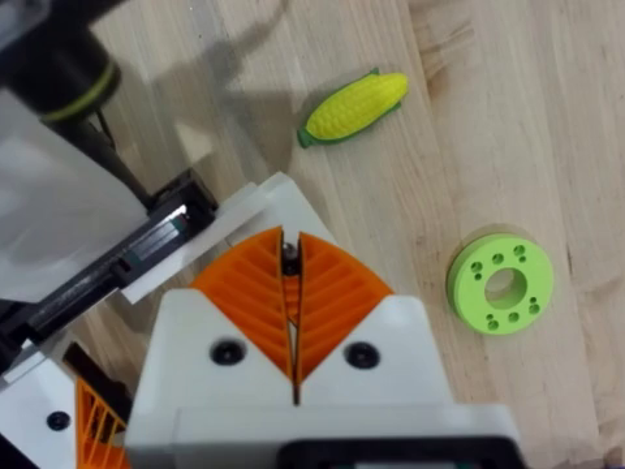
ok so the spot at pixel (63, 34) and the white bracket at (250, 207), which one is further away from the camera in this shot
The white bracket at (250, 207) is deeper.
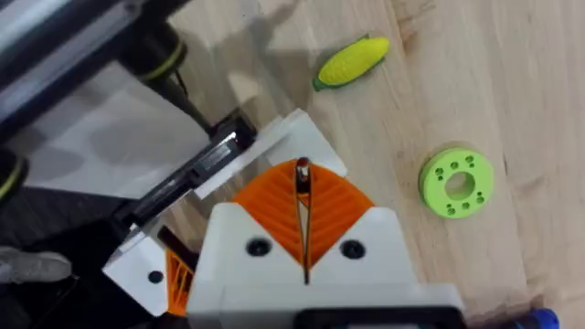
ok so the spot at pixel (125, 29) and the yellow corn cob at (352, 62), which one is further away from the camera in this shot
The yellow corn cob at (352, 62) is deeper.
